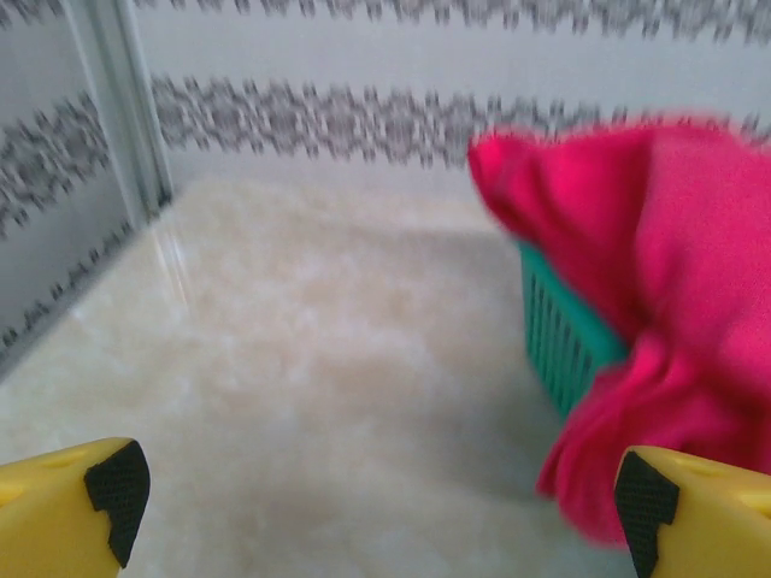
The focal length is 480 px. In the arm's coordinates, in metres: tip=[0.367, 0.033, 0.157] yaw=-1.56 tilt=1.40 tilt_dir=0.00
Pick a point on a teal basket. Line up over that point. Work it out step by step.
Teal basket: pixel (557, 337)
Spot straight below the gripper: below the image
Offset right in the image ~ 0.101 m
Offset up in the image ~ 0.140 m
Image right, in the arm's axes = (cos(yaw), sin(yaw)) = (cos(-1.56), sin(-1.56)) = (0.011, -1.000)
Image up, in the arm's axes = (-sin(yaw), cos(yaw)) = (1.000, 0.011)
Move = offset right * image right + offset up * image up = 0.101 * (0.011, -1.000) + 0.140 * (1.000, 0.011) = (0.141, -0.099) m
Goal = tip + move = (0.367, 0.033) + (0.141, -0.099) = (0.508, -0.066) m
Distance to move = sqrt(0.141**2 + (-0.099)**2) = 0.172 m
Lined up before the move (within 0.02 m)? 0.172 >= 0.02, so no
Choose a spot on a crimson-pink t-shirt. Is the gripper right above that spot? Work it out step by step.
Crimson-pink t-shirt: pixel (657, 277)
Spot straight below the gripper: below the image
Offset right in the image ~ 0.088 m
Offset up in the image ~ 0.070 m
Image right, in the arm's axes = (cos(yaw), sin(yaw)) = (cos(-1.56), sin(-1.56)) = (0.011, -1.000)
Image up, in the arm's axes = (-sin(yaw), cos(yaw)) = (1.000, 0.011)
Move = offset right * image right + offset up * image up = 0.088 * (0.011, -1.000) + 0.070 * (1.000, 0.011) = (0.071, -0.087) m
Goal = tip + move = (0.367, 0.033) + (0.071, -0.087) = (0.438, -0.054) m
Distance to move = sqrt(0.071**2 + (-0.087)**2) = 0.112 m
Lined up (within 0.02 m)? 0.112 >= 0.02, so no
